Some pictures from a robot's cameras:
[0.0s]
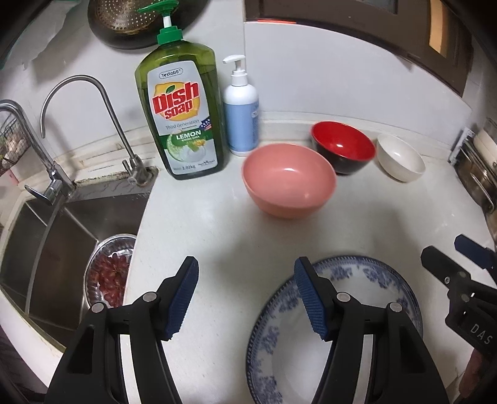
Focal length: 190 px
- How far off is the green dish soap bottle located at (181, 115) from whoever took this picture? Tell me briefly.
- It's 216 mm away.
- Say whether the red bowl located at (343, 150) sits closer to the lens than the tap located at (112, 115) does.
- No
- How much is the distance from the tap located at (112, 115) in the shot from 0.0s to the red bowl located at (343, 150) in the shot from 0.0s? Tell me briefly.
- Looks like 412 mm.
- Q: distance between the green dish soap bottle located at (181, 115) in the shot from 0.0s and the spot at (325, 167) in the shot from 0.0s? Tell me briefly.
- My estimate is 212 mm.
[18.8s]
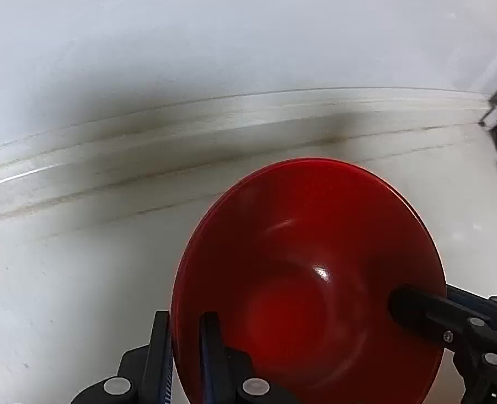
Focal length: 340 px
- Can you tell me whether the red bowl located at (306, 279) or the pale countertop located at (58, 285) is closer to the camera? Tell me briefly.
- That's the red bowl.
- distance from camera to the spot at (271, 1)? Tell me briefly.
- Close to 173 mm.
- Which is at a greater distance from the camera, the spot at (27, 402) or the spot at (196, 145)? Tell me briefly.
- Farther: the spot at (196, 145)
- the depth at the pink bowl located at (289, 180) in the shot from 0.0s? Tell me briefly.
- Somewhere near 285 mm.
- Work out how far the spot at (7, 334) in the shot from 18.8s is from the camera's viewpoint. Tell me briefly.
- 172 mm, roughly.
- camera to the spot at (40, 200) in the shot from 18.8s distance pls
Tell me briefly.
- It's roughly 217 mm from the lens.
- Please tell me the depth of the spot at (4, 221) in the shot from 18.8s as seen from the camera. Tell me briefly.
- Looks like 206 mm.
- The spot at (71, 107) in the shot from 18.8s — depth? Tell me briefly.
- The depth is 179 mm.
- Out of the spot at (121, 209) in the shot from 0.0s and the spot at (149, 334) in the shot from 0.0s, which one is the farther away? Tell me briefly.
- It's the spot at (121, 209) in the shot from 0.0s.
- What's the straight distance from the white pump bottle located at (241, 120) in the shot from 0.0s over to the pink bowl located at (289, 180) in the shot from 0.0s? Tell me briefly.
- Approximately 120 mm.
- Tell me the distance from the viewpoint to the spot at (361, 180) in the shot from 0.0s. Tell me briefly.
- Looks like 303 mm.
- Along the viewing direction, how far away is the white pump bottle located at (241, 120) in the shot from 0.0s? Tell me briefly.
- Looks like 280 mm.
